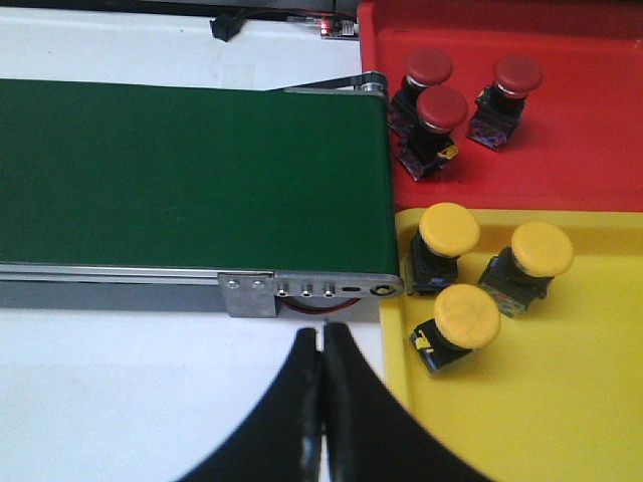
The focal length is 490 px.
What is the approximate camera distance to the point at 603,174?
433 millimetres

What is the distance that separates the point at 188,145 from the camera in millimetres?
343

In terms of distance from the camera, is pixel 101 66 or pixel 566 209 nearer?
pixel 566 209

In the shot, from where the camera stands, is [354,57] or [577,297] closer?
[577,297]

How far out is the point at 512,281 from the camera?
33.4 centimetres

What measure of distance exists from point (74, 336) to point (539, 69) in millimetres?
394

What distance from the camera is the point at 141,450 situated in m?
0.31

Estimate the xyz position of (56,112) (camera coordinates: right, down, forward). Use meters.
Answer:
(-0.184, -0.082, 0.351)

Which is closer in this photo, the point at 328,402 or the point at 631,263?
the point at 328,402

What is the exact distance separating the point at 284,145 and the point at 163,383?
181 mm

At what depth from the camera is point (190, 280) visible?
0.30 meters

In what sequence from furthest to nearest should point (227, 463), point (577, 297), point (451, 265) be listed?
point (577, 297), point (451, 265), point (227, 463)

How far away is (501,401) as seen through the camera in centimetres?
33.1

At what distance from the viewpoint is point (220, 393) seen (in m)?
0.33

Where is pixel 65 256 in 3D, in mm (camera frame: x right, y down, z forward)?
(-149, 16, 295)

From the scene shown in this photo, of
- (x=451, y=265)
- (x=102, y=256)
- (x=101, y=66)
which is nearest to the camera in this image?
(x=102, y=256)

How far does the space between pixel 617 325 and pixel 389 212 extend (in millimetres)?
193

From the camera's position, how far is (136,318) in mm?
352

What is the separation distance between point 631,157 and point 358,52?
0.27m

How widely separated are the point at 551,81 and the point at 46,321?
0.49 m

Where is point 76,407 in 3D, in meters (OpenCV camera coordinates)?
(-0.155, 0.114, 0.321)

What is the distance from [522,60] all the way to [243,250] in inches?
10.47

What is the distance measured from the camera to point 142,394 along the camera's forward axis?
0.33 m
